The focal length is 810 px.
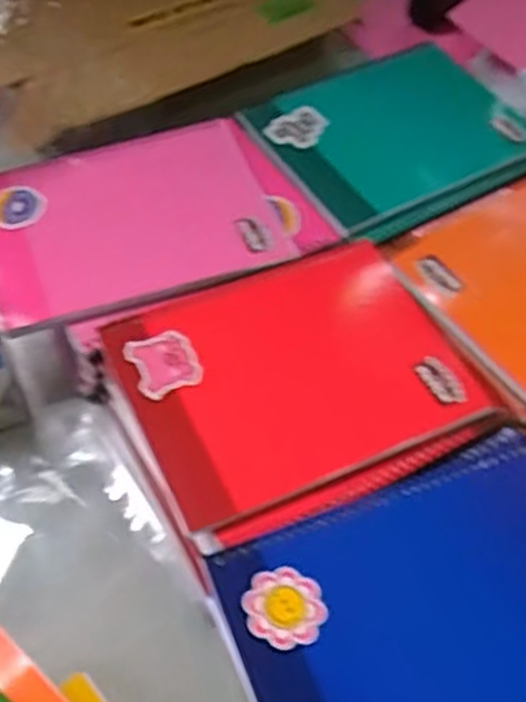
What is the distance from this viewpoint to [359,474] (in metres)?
0.455

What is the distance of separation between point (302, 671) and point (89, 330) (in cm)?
23.6

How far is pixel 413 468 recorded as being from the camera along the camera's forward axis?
46.3 cm

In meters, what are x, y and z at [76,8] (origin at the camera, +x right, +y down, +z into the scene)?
(-0.145, -0.265, 0.615)

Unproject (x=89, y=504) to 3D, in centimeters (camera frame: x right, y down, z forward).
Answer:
(-10.8, 9.5, 49.5)

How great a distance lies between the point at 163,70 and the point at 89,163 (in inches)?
4.05

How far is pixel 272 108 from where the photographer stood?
625 millimetres

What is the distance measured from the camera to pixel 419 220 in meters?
0.577

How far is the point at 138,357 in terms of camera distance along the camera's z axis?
1.582 ft

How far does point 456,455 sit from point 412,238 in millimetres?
163

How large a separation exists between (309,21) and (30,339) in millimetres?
359

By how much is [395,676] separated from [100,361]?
0.248 meters

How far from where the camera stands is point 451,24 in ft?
2.557

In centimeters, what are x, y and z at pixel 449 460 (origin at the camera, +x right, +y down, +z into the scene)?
(10.6, 6.2, 46.5)

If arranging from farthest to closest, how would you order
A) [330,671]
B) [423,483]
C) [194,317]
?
[194,317], [423,483], [330,671]

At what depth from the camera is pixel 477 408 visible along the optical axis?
1.600 ft

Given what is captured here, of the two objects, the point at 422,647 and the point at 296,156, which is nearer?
the point at 422,647

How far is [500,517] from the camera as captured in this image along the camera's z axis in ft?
1.462

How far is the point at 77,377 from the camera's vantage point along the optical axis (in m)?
0.517

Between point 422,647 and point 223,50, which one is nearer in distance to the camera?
point 422,647

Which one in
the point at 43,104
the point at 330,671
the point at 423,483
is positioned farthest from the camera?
the point at 43,104

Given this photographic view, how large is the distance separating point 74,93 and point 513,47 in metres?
0.442

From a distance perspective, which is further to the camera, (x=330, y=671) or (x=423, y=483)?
(x=423, y=483)
